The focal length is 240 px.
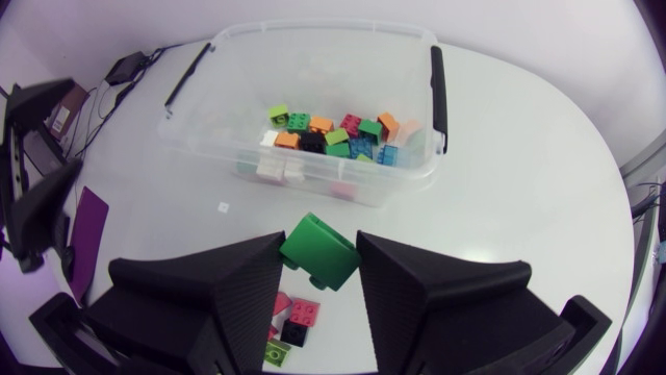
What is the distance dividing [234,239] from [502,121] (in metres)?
0.506

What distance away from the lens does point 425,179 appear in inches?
5.87

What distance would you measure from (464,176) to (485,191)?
4.2cm

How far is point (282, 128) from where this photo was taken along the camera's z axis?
39.5cm

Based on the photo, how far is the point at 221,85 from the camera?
0.288m

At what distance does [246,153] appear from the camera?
0.181 m

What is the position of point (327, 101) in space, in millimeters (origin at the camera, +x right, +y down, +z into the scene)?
(6, -113, 351)

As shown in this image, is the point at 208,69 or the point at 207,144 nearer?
the point at 207,144

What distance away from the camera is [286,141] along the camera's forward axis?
345 millimetres

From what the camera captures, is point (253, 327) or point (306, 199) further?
point (306, 199)

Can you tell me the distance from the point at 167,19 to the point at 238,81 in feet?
1.827

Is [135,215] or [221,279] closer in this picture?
[221,279]

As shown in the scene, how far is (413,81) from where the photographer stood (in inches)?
10.33

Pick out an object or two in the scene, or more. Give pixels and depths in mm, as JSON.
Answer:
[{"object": "container", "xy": [311, 29], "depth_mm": 247}, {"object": "sorted bricks", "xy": [332, 132], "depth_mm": 340}]

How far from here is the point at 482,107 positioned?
1.167 feet

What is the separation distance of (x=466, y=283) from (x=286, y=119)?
0.375 metres

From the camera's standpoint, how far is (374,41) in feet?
0.781

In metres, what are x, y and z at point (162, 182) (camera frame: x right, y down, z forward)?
(-0.326, 0.015, 0.401)
